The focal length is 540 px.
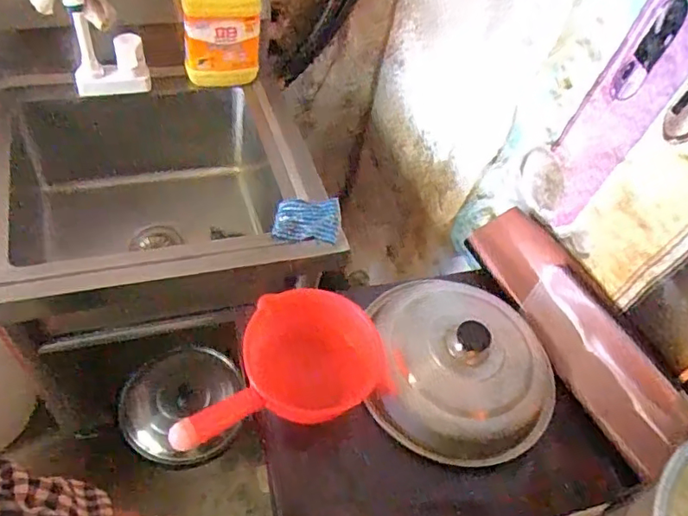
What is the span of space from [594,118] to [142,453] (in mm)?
1187

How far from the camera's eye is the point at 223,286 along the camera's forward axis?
0.89m

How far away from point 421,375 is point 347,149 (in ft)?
3.02

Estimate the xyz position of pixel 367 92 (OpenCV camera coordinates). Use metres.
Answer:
(0.053, -0.412, 1.404)

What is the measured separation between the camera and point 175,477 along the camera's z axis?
4.376 ft

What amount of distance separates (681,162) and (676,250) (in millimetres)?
108

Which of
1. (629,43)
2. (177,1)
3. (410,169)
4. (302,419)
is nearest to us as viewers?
(302,419)

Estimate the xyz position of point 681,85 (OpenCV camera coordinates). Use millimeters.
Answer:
(386, -198, 681)

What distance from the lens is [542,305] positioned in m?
0.86

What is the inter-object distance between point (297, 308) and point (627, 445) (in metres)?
0.47

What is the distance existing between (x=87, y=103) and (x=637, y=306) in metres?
1.05

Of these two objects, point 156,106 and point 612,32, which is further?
point 156,106

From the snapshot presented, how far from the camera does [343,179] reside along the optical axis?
1623mm

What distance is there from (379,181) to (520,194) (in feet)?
1.84

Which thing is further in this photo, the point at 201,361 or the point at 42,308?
the point at 201,361

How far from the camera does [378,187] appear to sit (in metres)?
1.49

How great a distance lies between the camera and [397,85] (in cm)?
128.0

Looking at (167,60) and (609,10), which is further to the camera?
(167,60)

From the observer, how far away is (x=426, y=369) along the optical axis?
2.492 ft

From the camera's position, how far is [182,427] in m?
0.59

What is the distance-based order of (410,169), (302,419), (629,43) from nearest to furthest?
(302,419), (629,43), (410,169)

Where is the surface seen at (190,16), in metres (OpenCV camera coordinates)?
(-0.293, -0.452, 1.026)

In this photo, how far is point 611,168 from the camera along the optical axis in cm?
78.7
